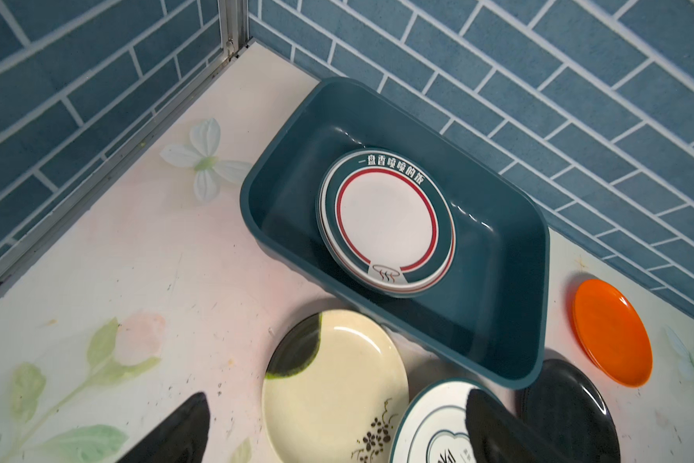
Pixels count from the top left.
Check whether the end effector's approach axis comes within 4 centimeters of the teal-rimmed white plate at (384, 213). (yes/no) No
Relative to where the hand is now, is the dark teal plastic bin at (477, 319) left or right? Right
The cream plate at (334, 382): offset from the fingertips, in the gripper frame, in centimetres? 0.1 centimeters to the right, then 15.1 centimeters down, then 12.7 centimeters forward
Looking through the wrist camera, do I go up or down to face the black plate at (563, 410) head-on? Down
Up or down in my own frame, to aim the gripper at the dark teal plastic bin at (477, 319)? Down
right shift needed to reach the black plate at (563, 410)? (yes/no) Yes
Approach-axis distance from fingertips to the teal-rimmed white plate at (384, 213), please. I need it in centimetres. 26.7 centimeters
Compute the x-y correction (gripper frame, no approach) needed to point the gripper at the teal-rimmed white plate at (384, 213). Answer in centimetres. 6.7 centimeters to the right, then 2.7 centimeters down
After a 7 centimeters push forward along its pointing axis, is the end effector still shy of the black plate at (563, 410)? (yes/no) Yes
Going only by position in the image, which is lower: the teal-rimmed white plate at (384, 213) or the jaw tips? The jaw tips
